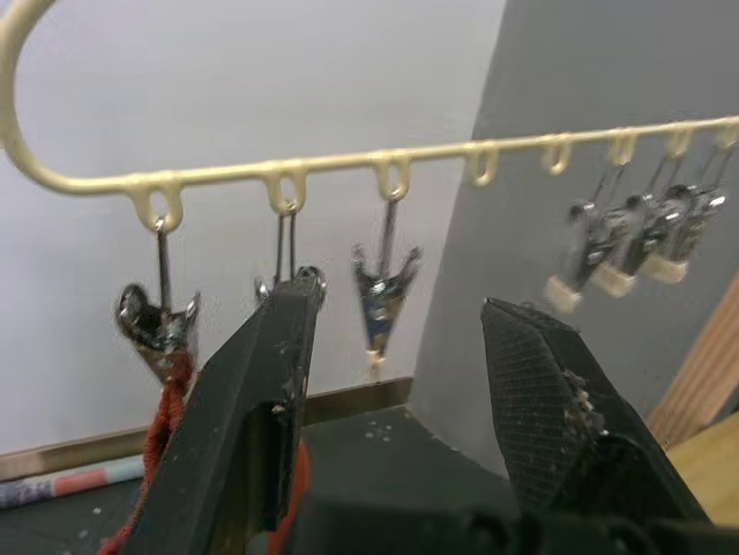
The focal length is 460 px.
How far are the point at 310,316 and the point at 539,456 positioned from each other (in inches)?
1.78

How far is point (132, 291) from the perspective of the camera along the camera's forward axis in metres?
0.196

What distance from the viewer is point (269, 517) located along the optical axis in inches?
2.78

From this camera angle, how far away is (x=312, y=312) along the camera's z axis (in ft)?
0.276

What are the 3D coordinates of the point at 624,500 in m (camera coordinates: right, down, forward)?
(0.036, 0.032, 0.063)

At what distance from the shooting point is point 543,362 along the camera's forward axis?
0.253 feet

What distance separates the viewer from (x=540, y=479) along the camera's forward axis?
0.073m

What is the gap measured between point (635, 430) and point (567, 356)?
15 millimetres

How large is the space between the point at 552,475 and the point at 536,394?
1.3 cm

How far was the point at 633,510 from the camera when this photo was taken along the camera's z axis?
62 mm

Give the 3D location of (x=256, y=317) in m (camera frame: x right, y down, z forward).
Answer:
(-0.020, 0.008, 0.082)

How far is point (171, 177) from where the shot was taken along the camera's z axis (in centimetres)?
19.8

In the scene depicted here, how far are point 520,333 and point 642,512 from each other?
3.5cm

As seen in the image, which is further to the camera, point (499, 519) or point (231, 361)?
point (231, 361)

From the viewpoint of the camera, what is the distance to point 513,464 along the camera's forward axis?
8.2 centimetres

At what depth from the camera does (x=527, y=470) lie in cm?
7.6

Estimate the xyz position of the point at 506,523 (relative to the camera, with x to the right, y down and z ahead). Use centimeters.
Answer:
(1.6, 2.8, 5.1)

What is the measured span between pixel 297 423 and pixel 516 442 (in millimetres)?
40
